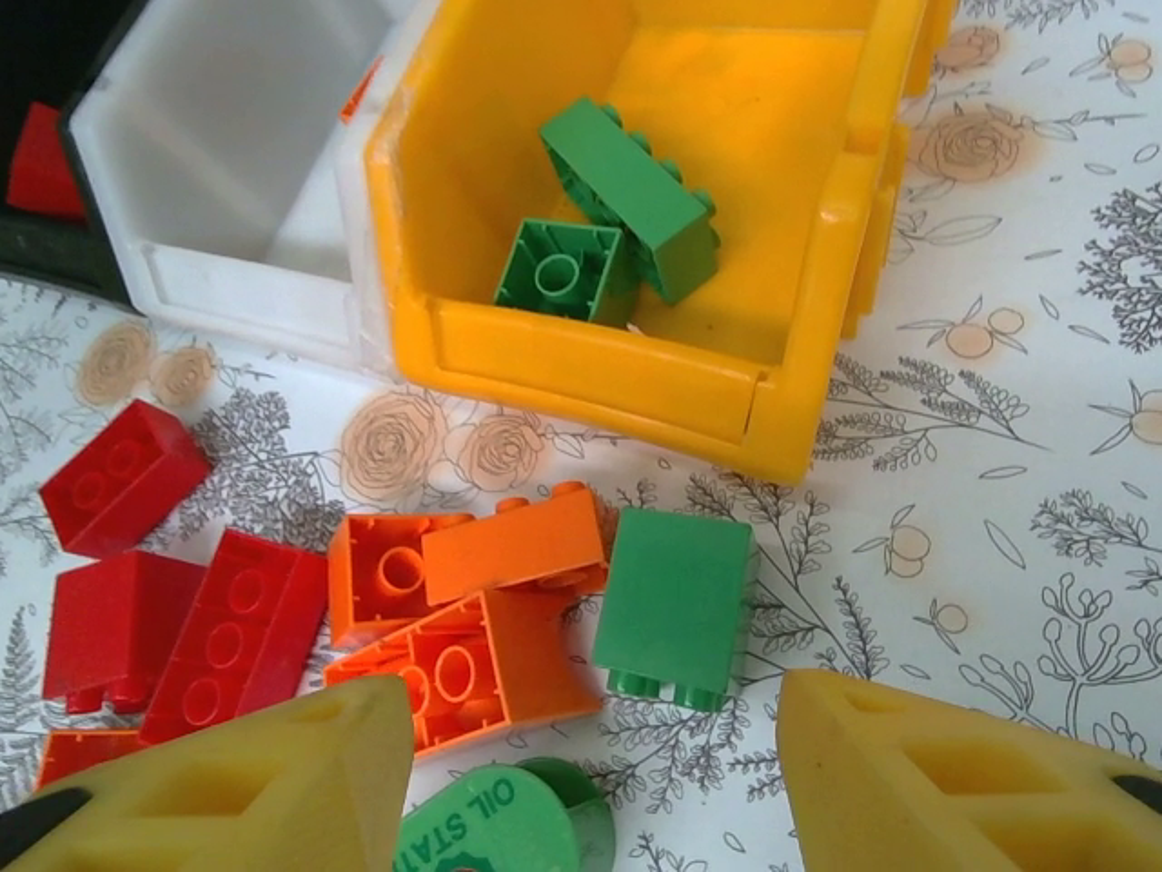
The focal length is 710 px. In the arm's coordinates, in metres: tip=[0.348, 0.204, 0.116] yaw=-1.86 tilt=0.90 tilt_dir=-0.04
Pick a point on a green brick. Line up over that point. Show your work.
Green brick: pixel (674, 605)
Where the gripper would land: (709, 728)
Error right in the picture ≈ -0.001 m
Error up in the picture ≈ 0.025 m
Picture right, in the arm's axes = (cos(yaw), sin(yaw)) = (cos(-1.86), sin(-1.86)) = (-0.285, -0.958)
Picture up, in the arm's axes = (-sin(yaw), cos(yaw)) = (0.958, -0.285)
Move = error right × picture right + error up × picture up = -0.001 × (-0.285, -0.958) + 0.025 × (0.958, -0.285) = (0.024, -0.006) m
Goal = tip + move = (0.348, 0.204) + (0.024, -0.006) = (0.372, 0.198) m
Length of the move = √(0.024² + (-0.006)²) = 0.025 m
Lined up before moving (within 0.02 m)? 0.025 ≥ 0.02, so no
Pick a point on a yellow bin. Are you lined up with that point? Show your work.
Yellow bin: pixel (600, 364)
Where the gripper would land: (709, 728)
Error right in the picture ≈ -0.014 m
Error up in the picture ≈ 0.085 m
Picture right, in the arm's axes = (cos(yaw), sin(yaw)) = (cos(-1.86), sin(-1.86)) = (-0.285, -0.958)
Picture up, in the arm's axes = (-sin(yaw), cos(yaw)) = (0.958, -0.285)
Move = error right × picture right + error up × picture up = -0.014 × (-0.285, -0.958) + 0.085 × (0.958, -0.285) = (0.085, -0.011) m
Goal = tip + move = (0.348, 0.204) + (0.085, -0.011) = (0.433, 0.193) m
Length of the move = √(0.085² + (-0.011)²) = 0.086 m
Lined up (within 0.02 m)? 0.086 ≥ 0.02, so no
